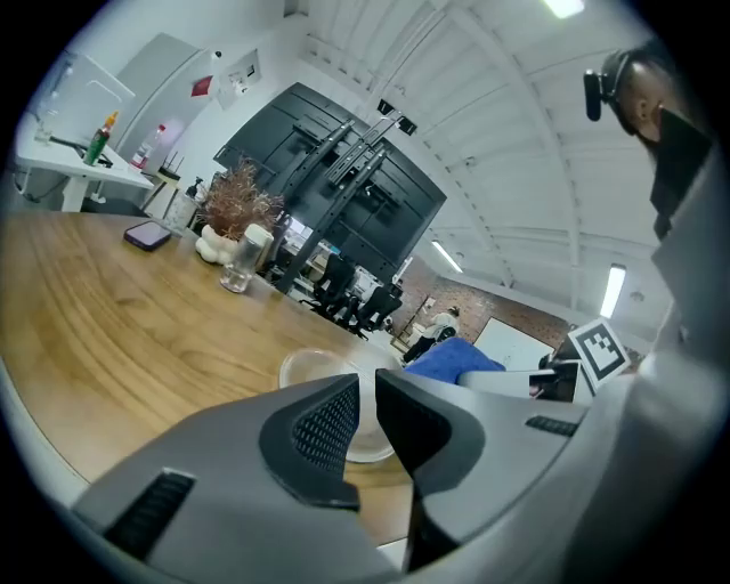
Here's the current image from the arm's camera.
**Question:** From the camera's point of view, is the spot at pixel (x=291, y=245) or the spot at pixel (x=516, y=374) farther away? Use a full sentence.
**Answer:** In this photo, of the spot at pixel (x=516, y=374) and the spot at pixel (x=291, y=245), the more distant one is the spot at pixel (x=291, y=245).

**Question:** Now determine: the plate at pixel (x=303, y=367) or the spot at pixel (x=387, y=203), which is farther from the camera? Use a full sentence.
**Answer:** In this photo, of the plate at pixel (x=303, y=367) and the spot at pixel (x=387, y=203), the more distant one is the spot at pixel (x=387, y=203).

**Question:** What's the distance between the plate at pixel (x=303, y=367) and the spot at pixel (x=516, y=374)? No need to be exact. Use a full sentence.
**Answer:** A string stretched from the plate at pixel (x=303, y=367) to the spot at pixel (x=516, y=374) would measure 1 ft.

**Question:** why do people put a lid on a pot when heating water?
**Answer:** the lid traps heat and steam, so the water boils faster.

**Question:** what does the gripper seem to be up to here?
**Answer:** it looks like it's reaching toward the round dish on the table, maybe to pick something up or put it down.

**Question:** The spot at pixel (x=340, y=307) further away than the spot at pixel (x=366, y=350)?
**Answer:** Yes.

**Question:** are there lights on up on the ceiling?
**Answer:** yes, a few ceiling lights are on.

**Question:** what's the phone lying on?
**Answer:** the wooden table

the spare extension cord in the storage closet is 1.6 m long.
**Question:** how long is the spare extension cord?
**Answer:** 1.6 m

